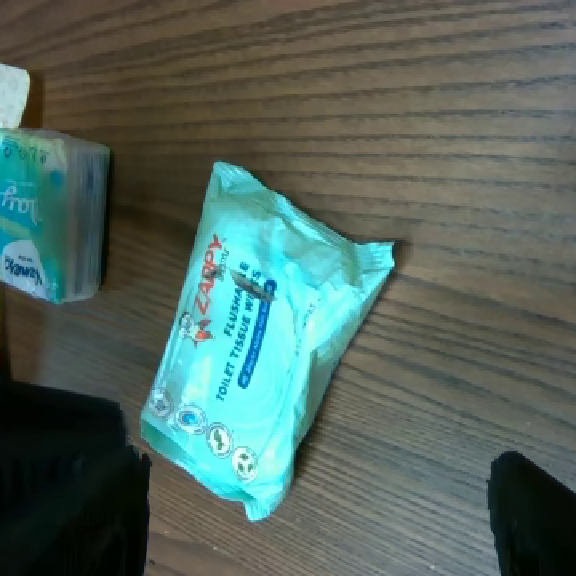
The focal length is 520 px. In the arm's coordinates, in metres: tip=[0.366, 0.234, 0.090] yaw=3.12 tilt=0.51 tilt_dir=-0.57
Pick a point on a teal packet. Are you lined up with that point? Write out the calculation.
Teal packet: at (282, 280)
Spot straight below the gripper: (455, 343)
Offset right in the picture ≈ -0.055 m
Offset up in the picture ≈ 0.022 m
Picture right, in the arm's axes = (cos(yaw), sin(yaw)) = (cos(3.12), sin(3.12)) = (-1.000, 0.022)
Picture up, in the arm's axes = (-sin(yaw), cos(yaw)) = (-0.022, -1.000)
Move = offset right × picture right + offset up × picture up = -0.055 × (-1.000, 0.022) + 0.022 × (-0.022, -1.000) = (0.055, -0.023) m
New position = tip + move = (0.366, 0.234) + (0.055, -0.023) = (0.421, 0.211) m
Distance to move = √(0.055² + (-0.023)²) = 0.060 m
Lined up (within 0.02 m)? 0.060 ≥ 0.02, so no
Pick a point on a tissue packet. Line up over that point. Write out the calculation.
Tissue packet: at (52, 165)
Spot straight below the gripper: (455, 343)
Offset right in the picture ≈ -0.172 m
Offset up in the picture ≈ 0.063 m
Picture right, in the arm's axes = (cos(yaw), sin(yaw)) = (cos(3.12), sin(3.12)) = (-1.000, 0.022)
Picture up, in the arm's axes = (-sin(yaw), cos(yaw)) = (-0.022, -1.000)
Move = offset right × picture right + offset up × picture up = -0.172 × (-1.000, 0.022) + 0.063 × (-0.022, -1.000) = (0.171, -0.067) m
New position = tip + move = (0.366, 0.234) + (0.171, -0.067) = (0.537, 0.167) m
Distance to move = √(0.171² + (-0.067)²) = 0.184 m
Lined up before moving (within 0.02 m)? 0.184 ≥ 0.02, so no
